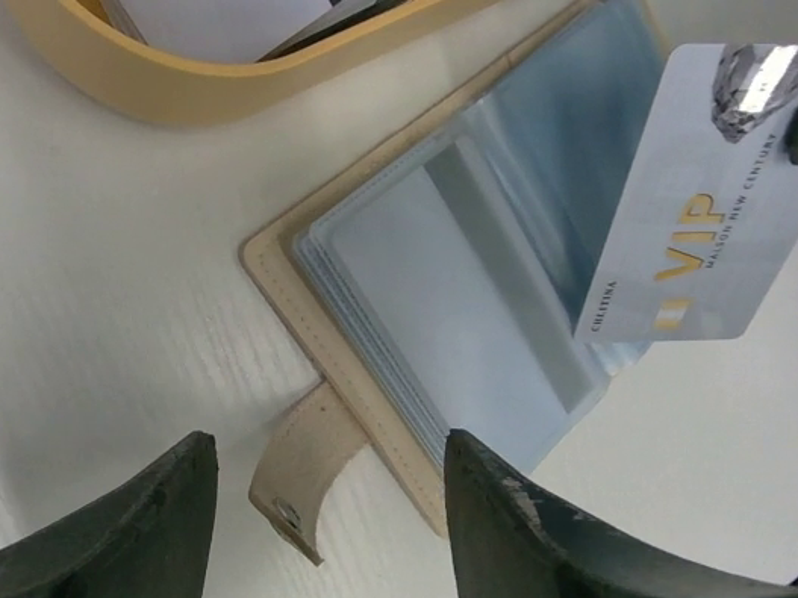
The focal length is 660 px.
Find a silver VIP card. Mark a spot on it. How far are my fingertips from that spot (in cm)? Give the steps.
Where the fingertips would meet: at (329, 447), depth ≈ 14.9 cm
Silver VIP card: at (716, 205), depth ≈ 16.7 cm
Forward = object depth − fingertip depth = 16.7 − 14.9 = 1.8 cm
Right of the fingertips ≈ 10.0 cm
Down from the fingertips ≈ -6.0 cm
Straight-line distance = √(forward² + right² + down²) = √(1.8² + 10.0² + (-6.0)²) = 11.8 cm
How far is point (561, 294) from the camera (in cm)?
19.3
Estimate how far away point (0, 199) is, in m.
0.141
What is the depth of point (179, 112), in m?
0.137
